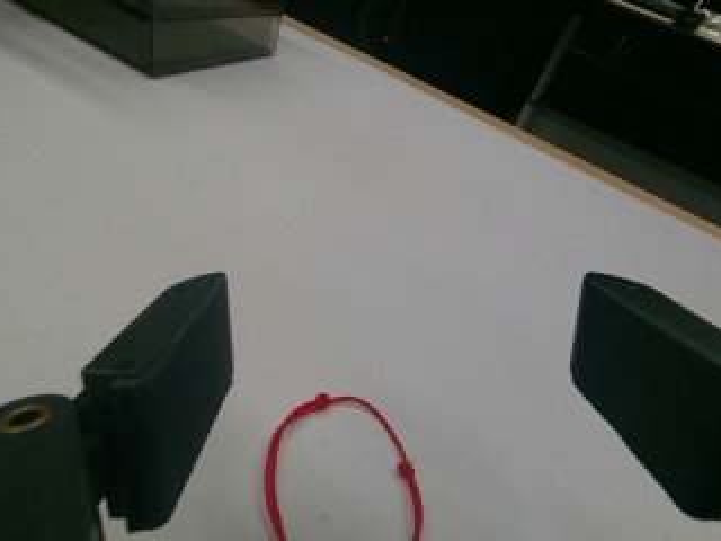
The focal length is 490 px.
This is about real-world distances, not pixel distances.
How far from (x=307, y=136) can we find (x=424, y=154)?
0.086m

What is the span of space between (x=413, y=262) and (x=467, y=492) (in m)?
0.116

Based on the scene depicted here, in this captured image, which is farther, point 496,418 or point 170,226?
point 170,226

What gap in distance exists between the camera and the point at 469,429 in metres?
0.175

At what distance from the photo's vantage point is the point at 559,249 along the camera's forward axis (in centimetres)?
29.8

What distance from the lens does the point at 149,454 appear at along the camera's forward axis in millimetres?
62

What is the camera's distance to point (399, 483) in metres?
0.151

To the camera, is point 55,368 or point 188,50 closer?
point 55,368

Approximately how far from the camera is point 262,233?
22.6 centimetres

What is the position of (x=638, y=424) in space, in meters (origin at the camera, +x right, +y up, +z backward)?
(0.046, -0.026, -0.081)

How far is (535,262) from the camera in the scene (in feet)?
0.912

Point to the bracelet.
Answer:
[321,400]

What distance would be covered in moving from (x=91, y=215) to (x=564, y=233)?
269mm

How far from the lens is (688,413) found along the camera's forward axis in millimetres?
71

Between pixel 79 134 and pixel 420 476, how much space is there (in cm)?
22.7

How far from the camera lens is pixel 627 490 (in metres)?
0.174

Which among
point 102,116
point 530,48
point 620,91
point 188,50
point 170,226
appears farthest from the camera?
point 530,48

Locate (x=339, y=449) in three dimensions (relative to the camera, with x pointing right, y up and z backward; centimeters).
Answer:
(-0.7, -5.6, -15.4)
